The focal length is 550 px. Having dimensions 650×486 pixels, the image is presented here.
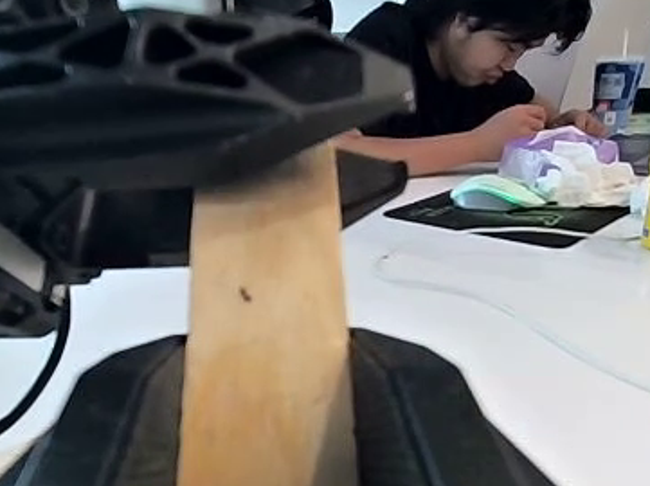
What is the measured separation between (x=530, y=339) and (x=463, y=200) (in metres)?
0.398

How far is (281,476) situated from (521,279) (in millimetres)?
488

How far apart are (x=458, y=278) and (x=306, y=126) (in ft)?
1.510

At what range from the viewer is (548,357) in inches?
15.33

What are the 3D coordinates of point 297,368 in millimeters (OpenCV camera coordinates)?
(-4, 19, 84)

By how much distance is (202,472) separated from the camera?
0.242 ft

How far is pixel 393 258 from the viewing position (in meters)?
0.597

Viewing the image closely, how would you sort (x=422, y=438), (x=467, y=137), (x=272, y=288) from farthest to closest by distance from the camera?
(x=467, y=137), (x=272, y=288), (x=422, y=438)

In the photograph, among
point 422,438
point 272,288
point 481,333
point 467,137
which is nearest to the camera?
point 422,438

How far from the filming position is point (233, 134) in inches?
3.66

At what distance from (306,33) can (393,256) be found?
51.1 cm

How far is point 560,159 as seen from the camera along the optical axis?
0.803 metres

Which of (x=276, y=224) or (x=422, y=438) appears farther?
(x=276, y=224)

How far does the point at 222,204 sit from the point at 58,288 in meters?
0.077

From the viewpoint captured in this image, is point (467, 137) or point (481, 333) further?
point (467, 137)

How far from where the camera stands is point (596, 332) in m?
0.425

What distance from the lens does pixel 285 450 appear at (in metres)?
0.077

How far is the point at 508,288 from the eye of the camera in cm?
50.9

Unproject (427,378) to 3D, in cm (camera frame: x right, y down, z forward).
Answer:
(1.3, 1.7, 7.1)

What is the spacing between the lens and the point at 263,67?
9.9cm

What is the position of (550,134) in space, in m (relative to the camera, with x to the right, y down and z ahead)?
(0.315, -0.148, 0.867)
